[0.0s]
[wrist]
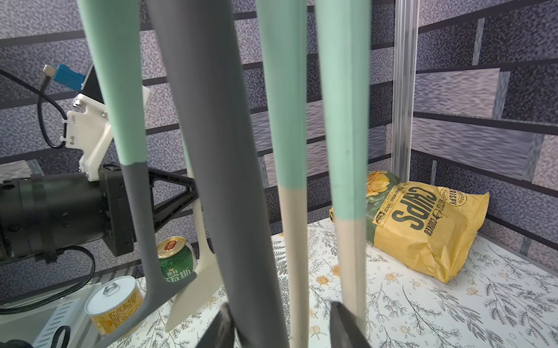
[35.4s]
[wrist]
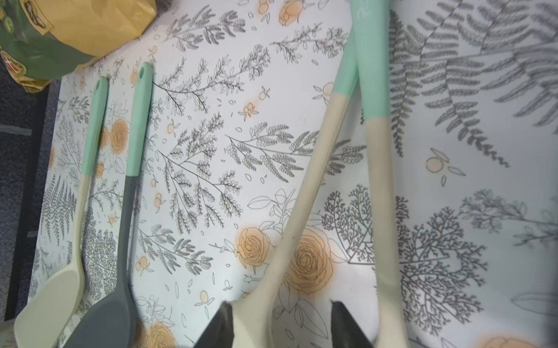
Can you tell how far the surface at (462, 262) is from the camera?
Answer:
about 111 millimetres
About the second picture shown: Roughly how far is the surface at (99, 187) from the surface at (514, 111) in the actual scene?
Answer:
about 384 millimetres
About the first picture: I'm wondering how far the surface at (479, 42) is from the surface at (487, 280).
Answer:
about 391 millimetres
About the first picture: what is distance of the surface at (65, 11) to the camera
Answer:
about 391 millimetres
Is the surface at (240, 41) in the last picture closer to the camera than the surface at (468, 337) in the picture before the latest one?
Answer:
yes
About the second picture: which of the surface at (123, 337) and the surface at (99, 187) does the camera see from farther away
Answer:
the surface at (99, 187)
